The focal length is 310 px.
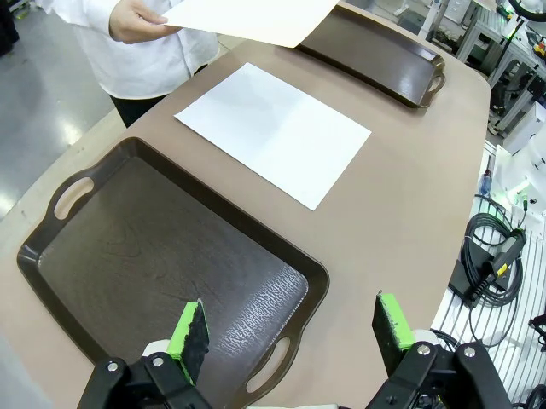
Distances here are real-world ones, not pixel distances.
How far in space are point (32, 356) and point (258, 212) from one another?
0.411 meters

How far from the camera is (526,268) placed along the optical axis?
61.1 cm

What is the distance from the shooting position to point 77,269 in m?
0.374

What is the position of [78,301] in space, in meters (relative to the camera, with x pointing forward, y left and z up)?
(0.355, 0.269, -0.127)

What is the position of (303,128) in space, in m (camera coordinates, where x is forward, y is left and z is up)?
(0.526, -0.053, 0.141)

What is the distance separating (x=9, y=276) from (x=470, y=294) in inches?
34.22

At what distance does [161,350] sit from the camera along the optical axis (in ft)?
0.324

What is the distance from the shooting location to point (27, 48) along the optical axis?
1786 mm

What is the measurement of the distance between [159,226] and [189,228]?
0.144 ft

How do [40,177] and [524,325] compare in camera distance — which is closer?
[524,325]

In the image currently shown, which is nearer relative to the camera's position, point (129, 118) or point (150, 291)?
point (150, 291)

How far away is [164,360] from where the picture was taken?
0.089m

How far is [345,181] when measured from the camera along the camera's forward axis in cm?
48.7

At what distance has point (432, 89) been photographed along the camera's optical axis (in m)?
0.628

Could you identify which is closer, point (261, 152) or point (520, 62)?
point (261, 152)

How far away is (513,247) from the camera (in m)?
0.574

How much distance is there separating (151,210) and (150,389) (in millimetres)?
373

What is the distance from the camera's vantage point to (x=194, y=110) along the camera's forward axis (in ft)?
1.708

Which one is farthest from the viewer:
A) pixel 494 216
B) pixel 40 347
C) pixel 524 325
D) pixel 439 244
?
pixel 494 216

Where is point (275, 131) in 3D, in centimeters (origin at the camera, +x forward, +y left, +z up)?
(51.6, -0.4, 13.2)

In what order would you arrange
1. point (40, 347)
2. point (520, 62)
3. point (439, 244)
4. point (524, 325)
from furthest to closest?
1. point (520, 62)
2. point (524, 325)
3. point (439, 244)
4. point (40, 347)

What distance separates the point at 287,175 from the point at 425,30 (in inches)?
71.33

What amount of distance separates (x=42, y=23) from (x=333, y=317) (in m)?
3.378
